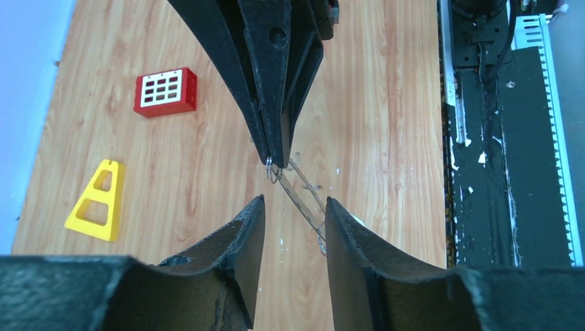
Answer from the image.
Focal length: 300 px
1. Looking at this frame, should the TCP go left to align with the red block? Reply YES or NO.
YES
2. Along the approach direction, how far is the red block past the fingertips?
That'd be 30.6 cm.
